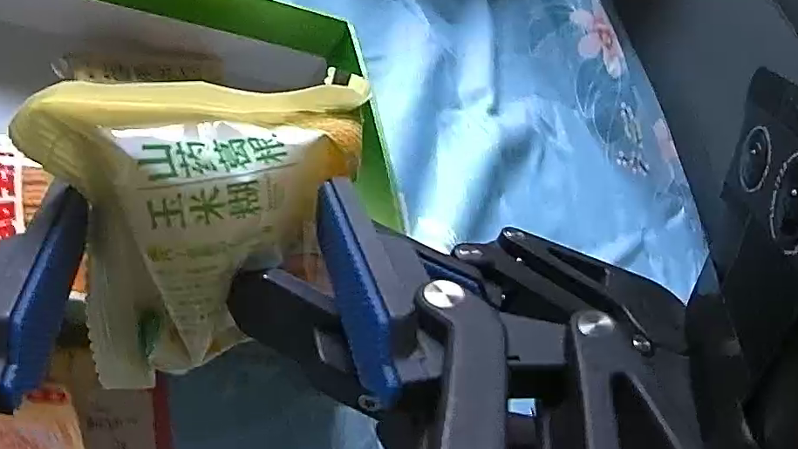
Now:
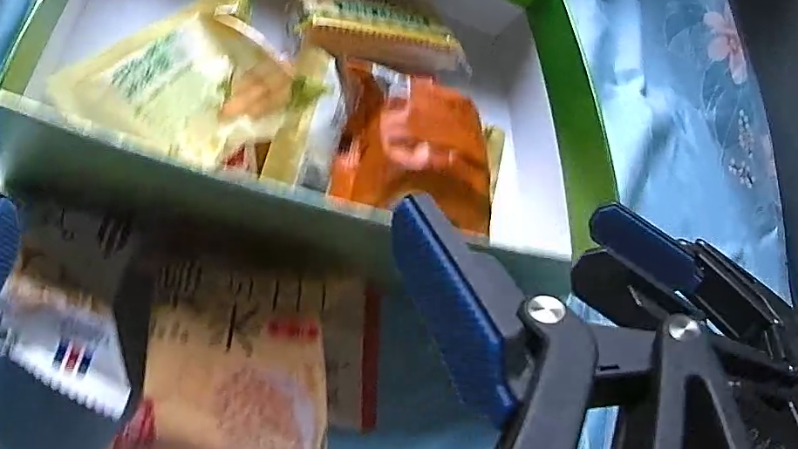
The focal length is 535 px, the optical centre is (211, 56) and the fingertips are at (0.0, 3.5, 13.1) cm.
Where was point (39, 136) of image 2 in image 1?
out of view
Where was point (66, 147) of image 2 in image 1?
out of view
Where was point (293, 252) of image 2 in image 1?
[43, 327]
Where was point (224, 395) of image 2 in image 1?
out of view
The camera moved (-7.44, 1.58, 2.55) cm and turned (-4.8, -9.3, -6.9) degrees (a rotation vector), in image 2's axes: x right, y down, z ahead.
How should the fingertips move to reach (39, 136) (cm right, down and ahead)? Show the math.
Same point in image 1: out of view, so can't triangulate
Depth by eye ≈ 15.2 cm
Right of the camera ≈ -5.1 cm
Down from the camera ≈ 2.4 cm
Offset = (right, down, depth) − fingertips = (-5.1, 2.4, 15.2) − (0.0, 3.5, 13.1) = (-5.1, -1.1, 2.1) cm
Is that point where the fingertips would close? no
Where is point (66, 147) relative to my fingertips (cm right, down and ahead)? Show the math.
Same point in image 1: out of view, so can't triangulate
Depth by eye ≈ 15.4 cm
Right of the camera = (x − centre x) × depth ÷ focal length = (66 − 211) × 15.4 ÷ 535 = -4.2 cm
Down from the camera = (y − centre y) × depth ÷ focal length = (147 − 56) × 15.4 ÷ 535 = 2.6 cm
Offset = (right, down, depth) − fingertips = (-4.2, 2.6, 15.4) − (0.0, 3.5, 13.1) = (-4.2, -0.9, 2.3) cm
Is that point where the fingertips would close? no
